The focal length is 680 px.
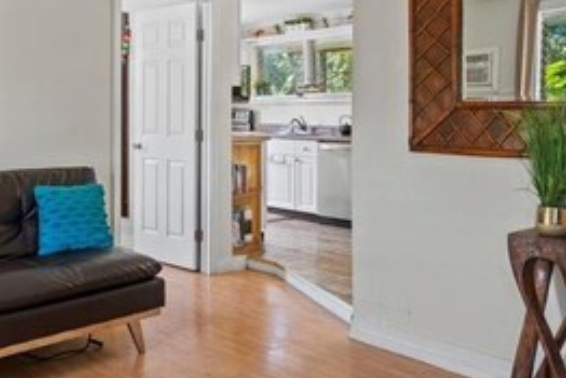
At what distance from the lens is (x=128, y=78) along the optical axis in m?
5.85

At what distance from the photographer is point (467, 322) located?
10.6 ft

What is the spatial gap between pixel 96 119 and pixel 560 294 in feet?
9.43

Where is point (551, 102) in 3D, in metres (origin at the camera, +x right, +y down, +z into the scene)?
(1.13, -0.37, 2.83)

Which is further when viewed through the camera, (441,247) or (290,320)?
(290,320)

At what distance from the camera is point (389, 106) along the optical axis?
3488mm

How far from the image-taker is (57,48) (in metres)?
4.07

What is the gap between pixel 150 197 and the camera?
5487mm

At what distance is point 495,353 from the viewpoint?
314 centimetres

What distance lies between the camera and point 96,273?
3.25 metres

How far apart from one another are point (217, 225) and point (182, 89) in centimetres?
106

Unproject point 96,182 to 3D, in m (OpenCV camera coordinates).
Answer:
(-1.12, -0.05, 4.05)

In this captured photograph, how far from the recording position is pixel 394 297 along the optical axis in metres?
3.54

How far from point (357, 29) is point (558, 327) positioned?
5.76 ft

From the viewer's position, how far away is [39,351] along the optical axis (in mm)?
3565

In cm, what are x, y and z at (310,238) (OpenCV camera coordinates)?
(25, 43, 636)

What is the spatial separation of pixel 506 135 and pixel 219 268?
8.95 ft

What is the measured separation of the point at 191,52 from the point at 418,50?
7.25ft

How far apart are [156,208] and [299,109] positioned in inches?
121
